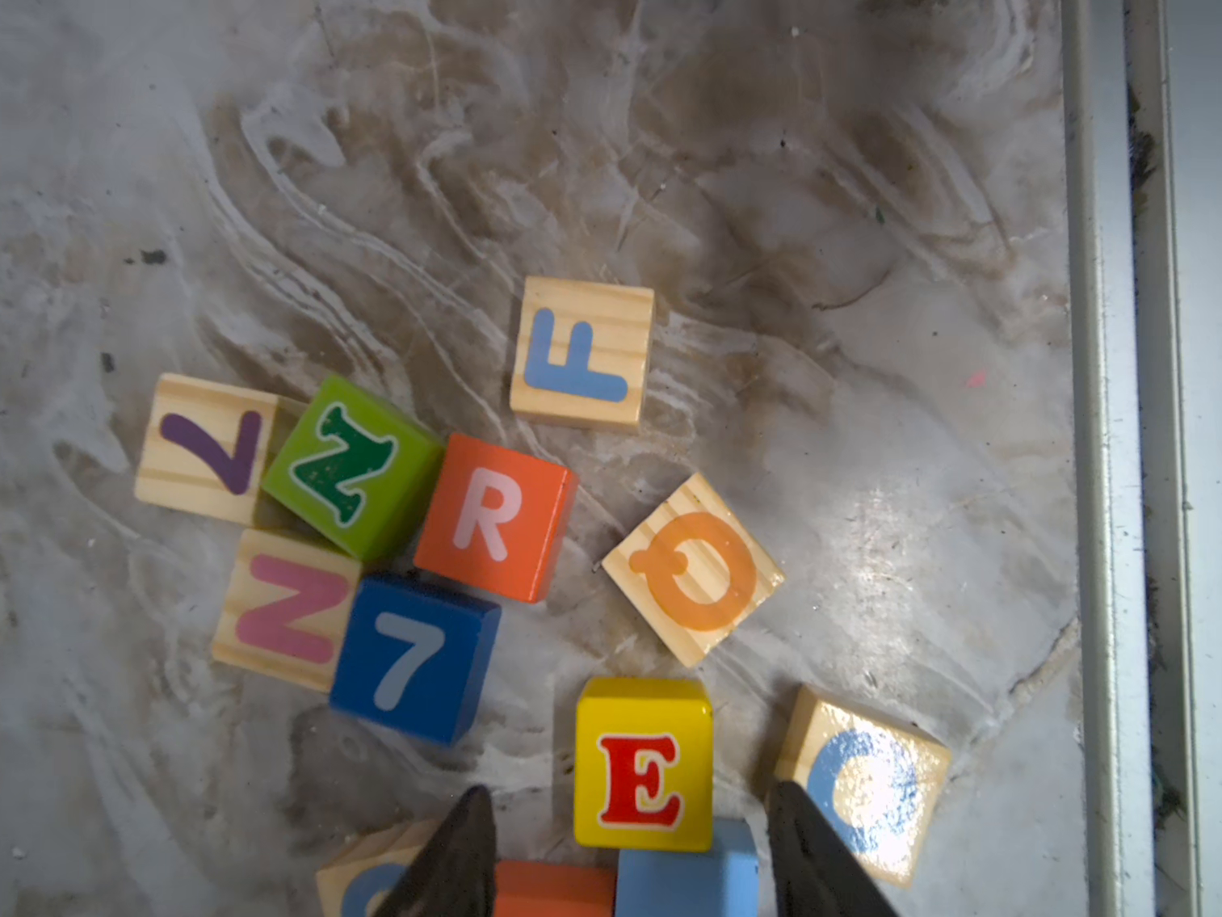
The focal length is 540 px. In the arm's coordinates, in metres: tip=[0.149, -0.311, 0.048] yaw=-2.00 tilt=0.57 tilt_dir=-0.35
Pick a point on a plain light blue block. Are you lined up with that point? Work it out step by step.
Plain light blue block: pixel (687, 897)
Where the gripper would land: (642, 782)
Gap right in the picture ≈ 0.009 m
Gap up in the picture ≈ -0.026 m
Picture right, in the arm's axes = (cos(yaw), sin(yaw)) = (cos(-2.00), sin(-2.00)) = (-0.416, -0.909)
Picture up, in the arm's axes = (-sin(yaw), cos(yaw)) = (0.909, -0.416)
Move = gap right × picture right + gap up × picture up = 0.009 × (-0.416, -0.909) + (-0.026) × (0.909, -0.416) = (-0.027, 0.003) m
Goal = tip + move = (0.149, -0.311) + (-0.027, 0.003) = (0.122, -0.308) m
Distance to move = √((-0.027)² + 0.003²) = 0.027 m
Lined up (within 0.02 m)? 0.027 ≥ 0.02, so no
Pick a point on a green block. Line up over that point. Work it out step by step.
Green block: pixel (354, 469)
Where the gripper would land: (642, 782)
Gap right in the picture ≈ -0.064 m
Gap up in the picture ≈ 0.060 m
Picture right, in the arm's axes = (cos(yaw), sin(yaw)) = (cos(-2.00), sin(-2.00)) = (-0.416, -0.909)
Picture up, in the arm's axes = (-sin(yaw), cos(yaw)) = (0.909, -0.416)
Move = gap right × picture right + gap up × picture up = -0.064 × (-0.416, -0.909) + 0.060 × (0.909, -0.416) = (0.081, 0.033) m
Goal = tip + move = (0.149, -0.311) + (0.081, 0.033) = (0.230, -0.278) m
Distance to move = √(0.081² + 0.033²) = 0.087 m
Lined up before moving (within 0.02 m)? 0.087 ≥ 0.02, so no
